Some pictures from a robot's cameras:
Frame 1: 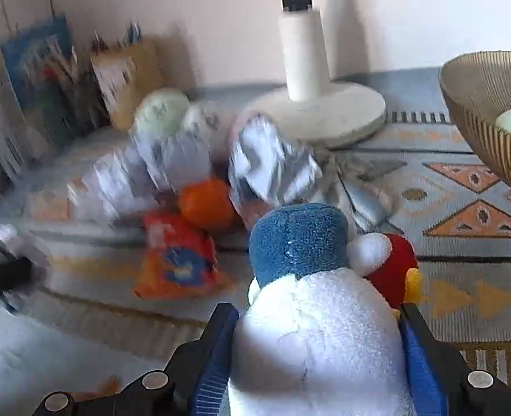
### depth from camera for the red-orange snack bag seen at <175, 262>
Approximately 201 millimeters

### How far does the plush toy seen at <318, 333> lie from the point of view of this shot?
Approximately 95 millimeters

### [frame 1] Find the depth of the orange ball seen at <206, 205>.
Approximately 220 millimeters

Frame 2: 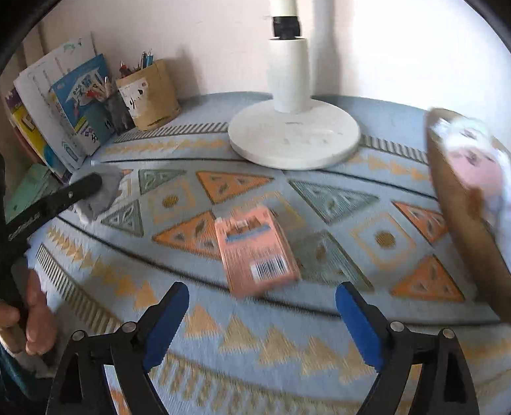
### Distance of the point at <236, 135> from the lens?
Approximately 213 millimeters

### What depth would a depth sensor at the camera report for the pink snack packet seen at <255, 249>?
Approximately 119 millimeters

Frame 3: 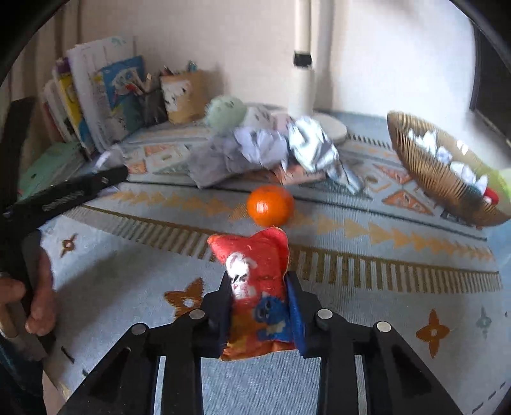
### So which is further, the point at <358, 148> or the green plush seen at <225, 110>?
The point at <358, 148>

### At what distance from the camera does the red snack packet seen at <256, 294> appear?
Approximately 91 millimeters

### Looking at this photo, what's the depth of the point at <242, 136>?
Approximately 171 millimeters

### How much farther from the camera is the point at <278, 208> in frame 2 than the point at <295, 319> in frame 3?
83 millimeters

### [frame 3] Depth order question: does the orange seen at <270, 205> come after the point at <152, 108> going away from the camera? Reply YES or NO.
NO

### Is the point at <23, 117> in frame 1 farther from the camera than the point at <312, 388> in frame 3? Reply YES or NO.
YES

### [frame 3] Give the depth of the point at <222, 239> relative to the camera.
Approximately 114 millimeters

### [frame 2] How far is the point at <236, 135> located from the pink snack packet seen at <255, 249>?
Approximately 142 millimeters

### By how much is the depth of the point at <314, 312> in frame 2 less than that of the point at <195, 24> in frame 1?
331 millimeters

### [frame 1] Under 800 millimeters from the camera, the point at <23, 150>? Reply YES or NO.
YES

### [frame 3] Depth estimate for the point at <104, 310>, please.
Approximately 116 millimeters

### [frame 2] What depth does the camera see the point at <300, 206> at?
Approximately 159 millimeters

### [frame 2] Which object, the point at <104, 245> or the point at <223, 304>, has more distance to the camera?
The point at <104, 245>

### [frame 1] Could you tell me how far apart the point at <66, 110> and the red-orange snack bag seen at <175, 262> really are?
Approximately 462 millimeters

